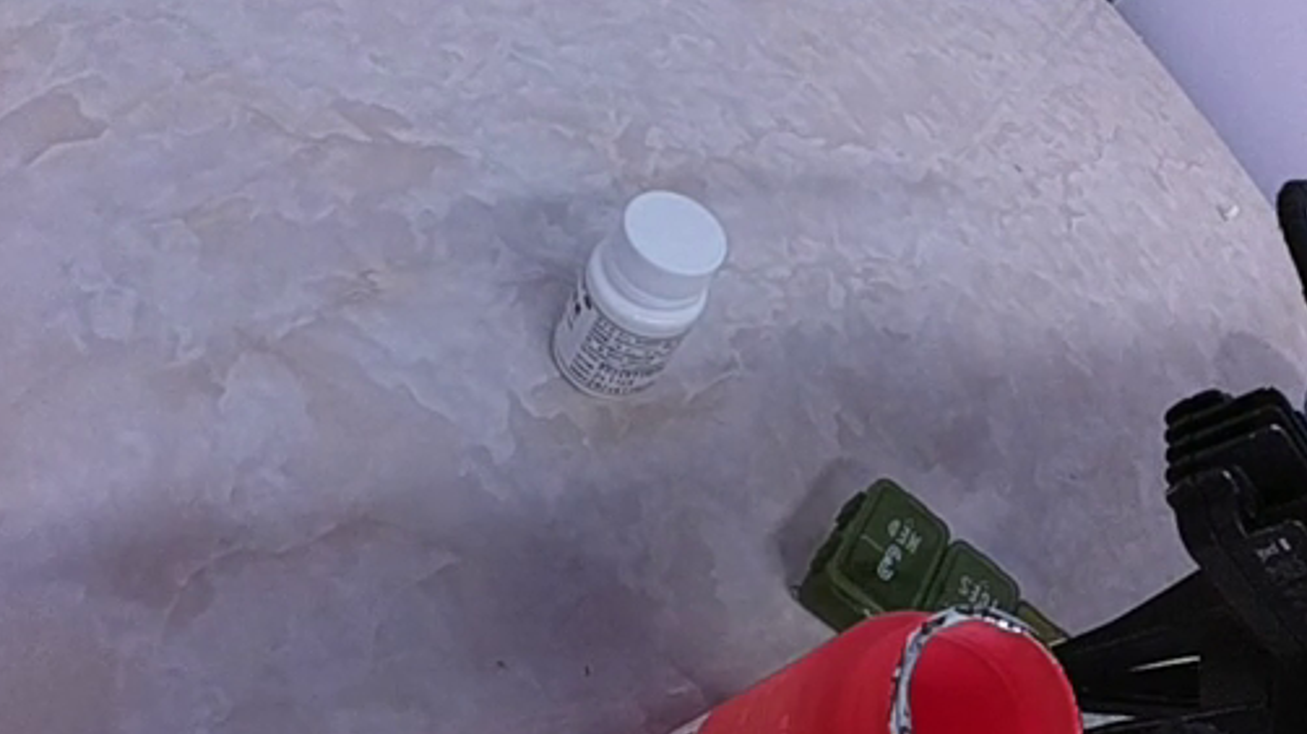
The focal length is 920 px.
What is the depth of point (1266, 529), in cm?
13.9
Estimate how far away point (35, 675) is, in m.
0.151
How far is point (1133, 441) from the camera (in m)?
0.380
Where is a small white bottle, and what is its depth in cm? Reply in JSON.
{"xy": [641, 290], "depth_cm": 23.3}
